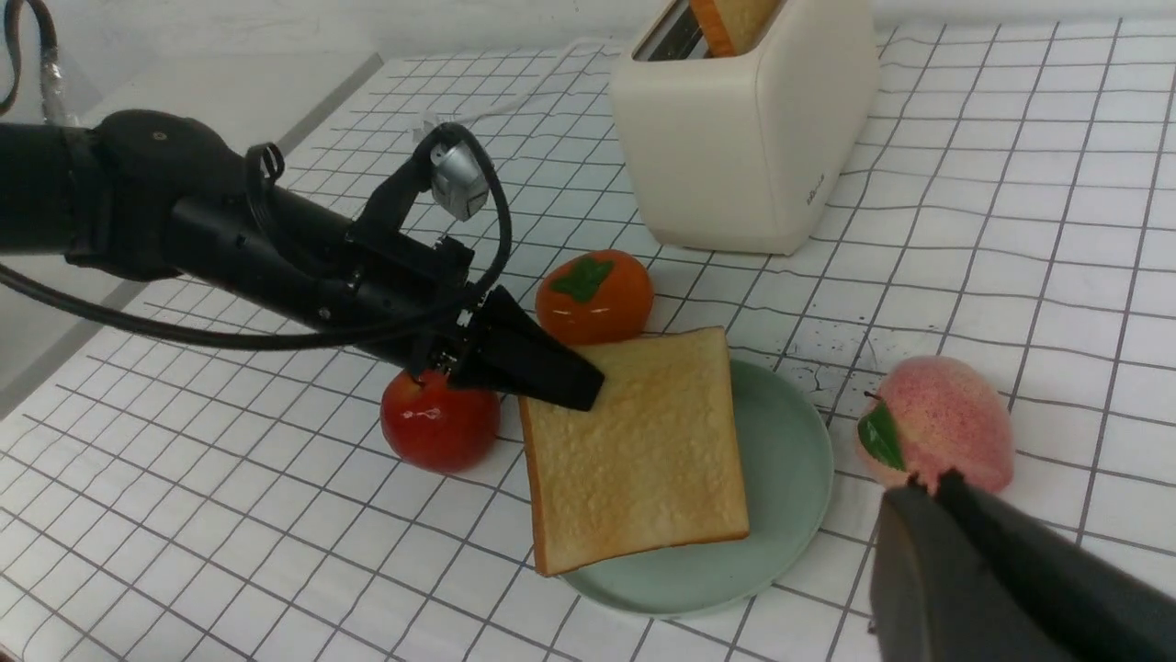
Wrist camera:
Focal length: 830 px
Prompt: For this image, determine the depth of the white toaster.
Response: 21.8 inches

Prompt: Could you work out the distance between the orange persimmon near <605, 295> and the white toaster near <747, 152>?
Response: 5.4 inches

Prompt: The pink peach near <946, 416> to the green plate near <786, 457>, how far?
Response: 4.4 inches

